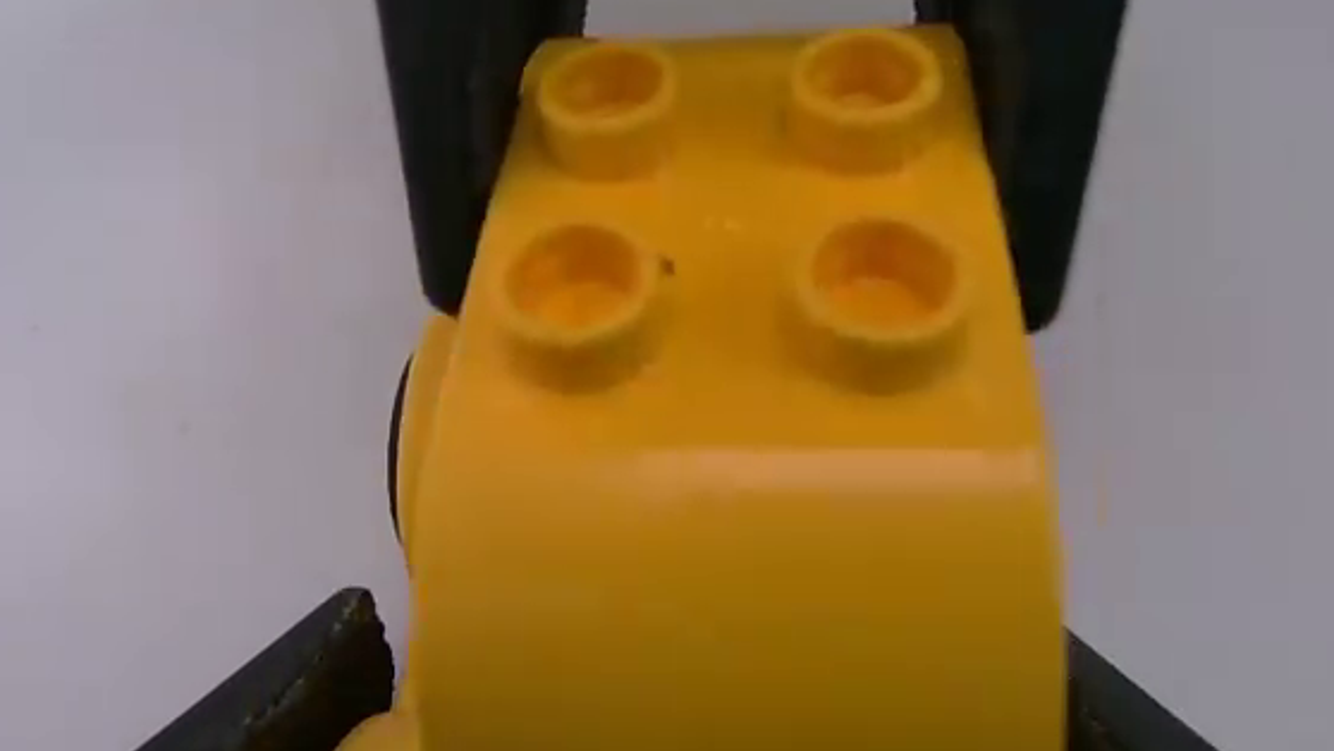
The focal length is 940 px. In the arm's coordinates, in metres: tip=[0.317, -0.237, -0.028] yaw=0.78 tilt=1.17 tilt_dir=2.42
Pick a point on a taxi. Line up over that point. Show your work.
Taxi: pixel (744, 642)
Spot straight below the gripper: (663, 644)
Error right in the image ~ 0.011 m
Error up in the image ~ -0.018 m
Image right, in the arm's axes = (cos(yaw), sin(yaw)) = (cos(0.78), sin(0.78)) = (0.711, 0.703)
Image up, in the arm's axes = (-sin(yaw), cos(yaw)) = (-0.703, 0.711)
Move = error right * image right + error up * image up = 0.011 * (0.711, 0.703) + (-0.018) * (-0.703, 0.711) = (0.020, -0.005) m
New position = tip + move = (0.317, -0.237) + (0.020, -0.005) = (0.337, -0.242) m
Length of the move = sqrt(0.020**2 + (-0.005)**2) = 0.021 m
Lined up before moving (within 0.02 m)? 0.021 >= 0.02, so no
